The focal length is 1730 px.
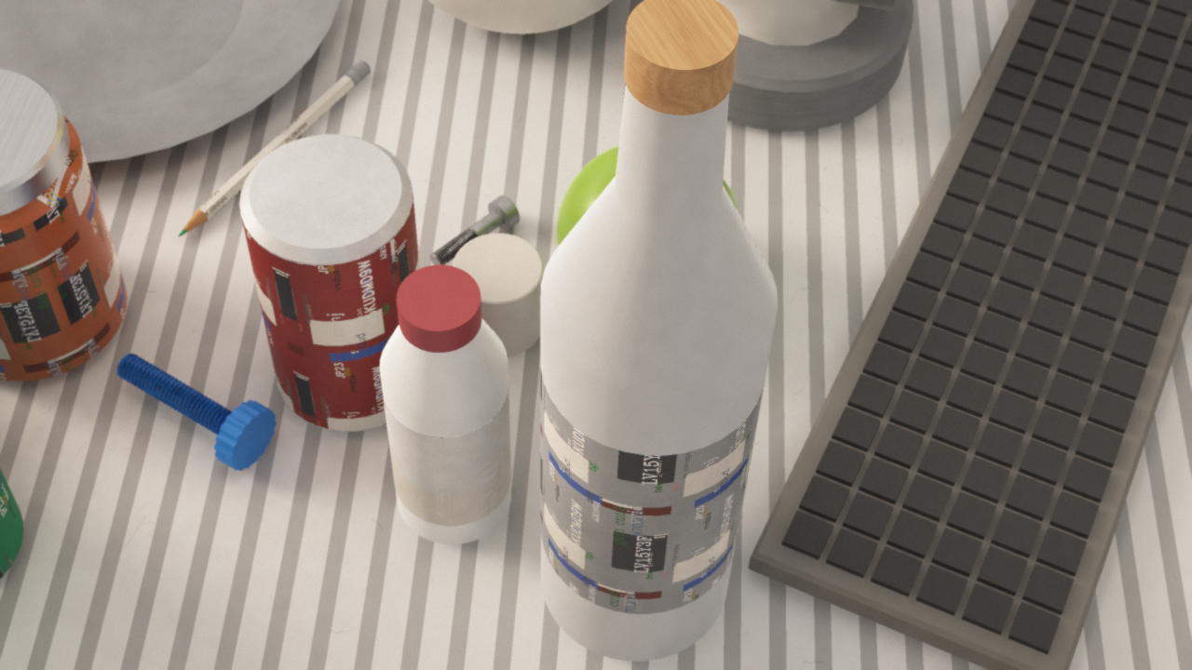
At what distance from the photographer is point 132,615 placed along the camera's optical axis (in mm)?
685

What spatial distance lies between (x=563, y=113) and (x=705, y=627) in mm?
290

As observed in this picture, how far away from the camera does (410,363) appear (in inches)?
24.61

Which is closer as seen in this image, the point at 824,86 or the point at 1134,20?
the point at 824,86

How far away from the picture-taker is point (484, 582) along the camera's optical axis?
2.290 feet

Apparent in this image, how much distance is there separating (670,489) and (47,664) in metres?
0.268

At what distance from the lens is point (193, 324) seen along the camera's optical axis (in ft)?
2.532

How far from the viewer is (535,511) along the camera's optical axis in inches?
28.29

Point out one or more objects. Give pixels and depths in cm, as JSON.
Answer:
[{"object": "bolt", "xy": [494, 219], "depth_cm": 79.9}, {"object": "can", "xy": [330, 271], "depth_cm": 64.7}]

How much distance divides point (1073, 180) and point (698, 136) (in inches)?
15.49

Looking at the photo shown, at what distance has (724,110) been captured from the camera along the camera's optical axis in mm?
475

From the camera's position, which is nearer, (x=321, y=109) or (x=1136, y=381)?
(x=1136, y=381)

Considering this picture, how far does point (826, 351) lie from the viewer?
0.772 meters

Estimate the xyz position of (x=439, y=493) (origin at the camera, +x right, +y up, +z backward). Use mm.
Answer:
(-62, -62, -676)

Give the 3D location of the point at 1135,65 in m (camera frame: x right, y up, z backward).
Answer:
(0.269, 0.134, -0.861)

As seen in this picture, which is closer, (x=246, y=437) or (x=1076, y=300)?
(x=246, y=437)

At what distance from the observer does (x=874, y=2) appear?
2.617 ft
